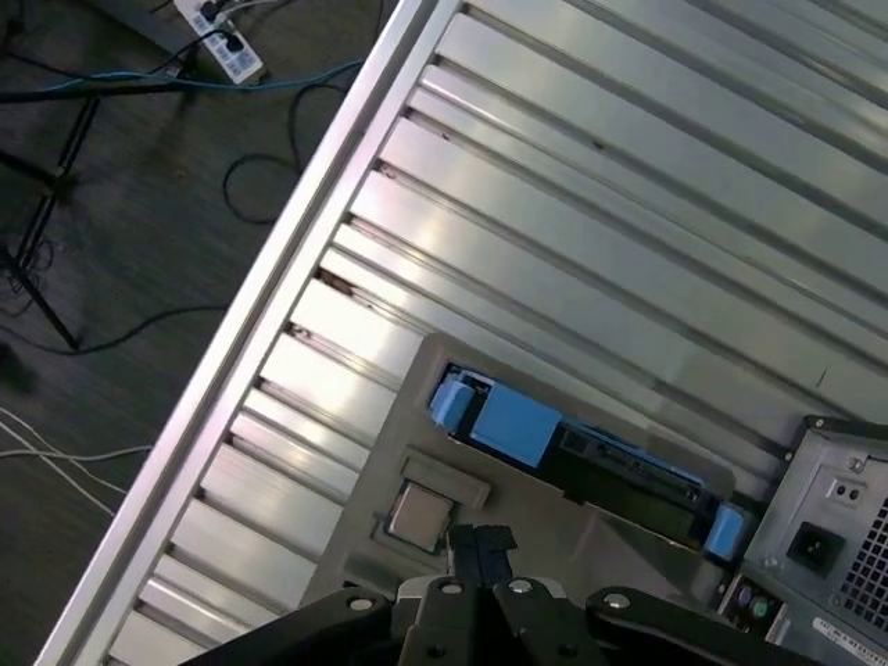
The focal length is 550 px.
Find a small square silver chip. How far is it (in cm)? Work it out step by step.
Pixel: (418, 515)
Edges: (409, 541), (432, 491)
Size in the image = sqrt((432 - 409)^2 + (541 - 491)^2) = 55 px
Actual size ≈ 3.3 cm
Distance = focal length * actual size / size in the image = 550 * 3.3 / 55 = 33.0 cm
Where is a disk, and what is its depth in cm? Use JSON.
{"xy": [583, 450], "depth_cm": 19.7}
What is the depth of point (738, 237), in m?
0.36
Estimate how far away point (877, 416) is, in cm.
35.5
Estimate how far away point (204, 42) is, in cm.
117.5
